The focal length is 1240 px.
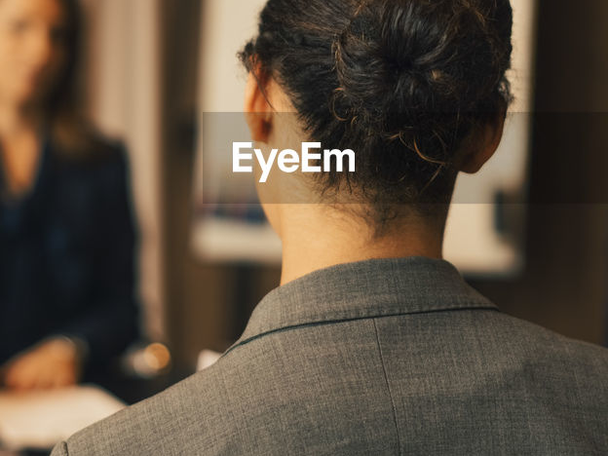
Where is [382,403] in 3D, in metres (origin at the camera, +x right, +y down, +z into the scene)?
(0.06, 0.13, 0.92)

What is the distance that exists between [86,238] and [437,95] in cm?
187

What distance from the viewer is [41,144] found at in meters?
2.70

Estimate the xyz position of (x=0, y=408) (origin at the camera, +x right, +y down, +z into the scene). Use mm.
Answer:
(-496, 295, 2098)

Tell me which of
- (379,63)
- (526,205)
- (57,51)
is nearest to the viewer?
(379,63)

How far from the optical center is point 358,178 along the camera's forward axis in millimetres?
963

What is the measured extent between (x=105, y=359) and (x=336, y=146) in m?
1.67

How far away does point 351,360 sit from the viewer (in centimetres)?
94

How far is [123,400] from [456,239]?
70.2 inches

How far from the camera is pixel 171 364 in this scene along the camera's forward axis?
2.44 metres

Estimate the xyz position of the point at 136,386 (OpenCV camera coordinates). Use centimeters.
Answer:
(-30, 28, 229)

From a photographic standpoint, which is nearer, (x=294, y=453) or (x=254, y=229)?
(x=294, y=453)

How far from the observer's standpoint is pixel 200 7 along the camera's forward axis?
161 inches

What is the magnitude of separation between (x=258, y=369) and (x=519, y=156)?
2910mm

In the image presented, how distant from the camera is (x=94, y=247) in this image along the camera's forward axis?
2736mm

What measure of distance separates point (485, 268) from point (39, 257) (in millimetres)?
1536

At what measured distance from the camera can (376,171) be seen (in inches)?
37.7

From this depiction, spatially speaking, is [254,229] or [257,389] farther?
[254,229]

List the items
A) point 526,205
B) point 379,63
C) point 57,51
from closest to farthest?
1. point 379,63
2. point 57,51
3. point 526,205

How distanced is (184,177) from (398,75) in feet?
11.0

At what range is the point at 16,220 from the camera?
2.63 m

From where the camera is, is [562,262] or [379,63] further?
[562,262]

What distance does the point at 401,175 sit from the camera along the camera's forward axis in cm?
96
